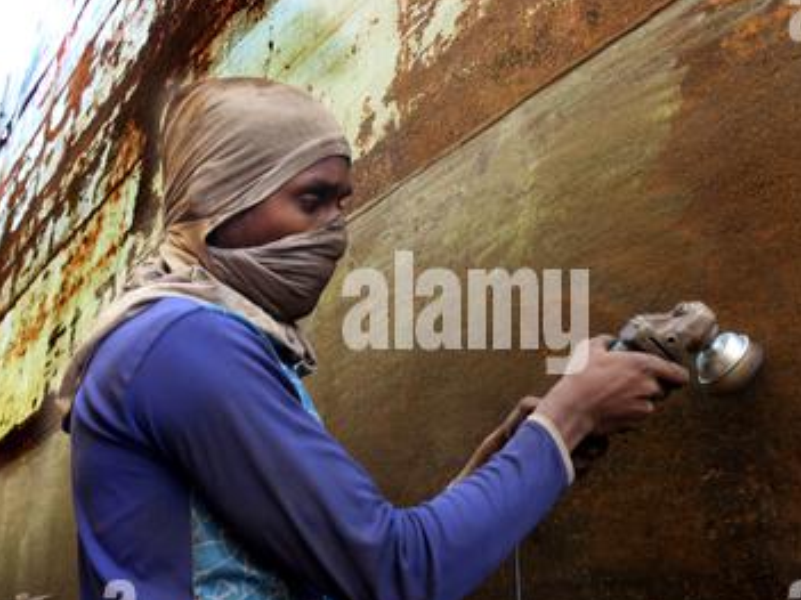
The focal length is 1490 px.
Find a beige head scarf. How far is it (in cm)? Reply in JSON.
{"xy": [217, 188], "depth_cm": 149.7}
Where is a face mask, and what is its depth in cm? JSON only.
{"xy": [284, 270], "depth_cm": 146.8}
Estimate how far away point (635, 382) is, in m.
1.432
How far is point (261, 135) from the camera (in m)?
1.522
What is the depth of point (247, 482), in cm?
130.3
